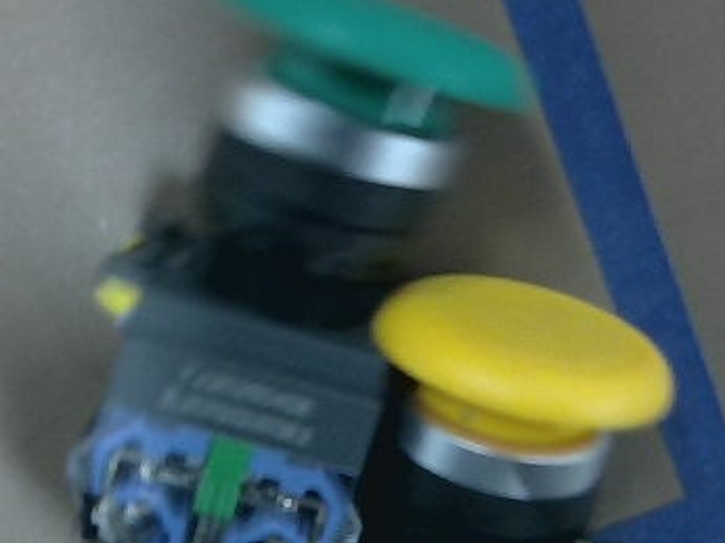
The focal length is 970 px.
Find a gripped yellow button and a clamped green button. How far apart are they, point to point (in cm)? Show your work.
Gripped yellow button: at (520, 365), depth ≈ 12.8 cm
Clamped green button: at (390, 66), depth ≈ 12.9 cm
Difference in the image plane ≈ 4.3 cm
Depth difference = 12.9 - 12.8 = 0.1 cm
Distance = √(difference in the image plane² + depth difference²) = √(4.3² + 0.1²) = 4.3 cm
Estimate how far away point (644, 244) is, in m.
0.166
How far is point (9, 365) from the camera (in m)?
0.164
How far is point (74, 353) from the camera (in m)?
0.164
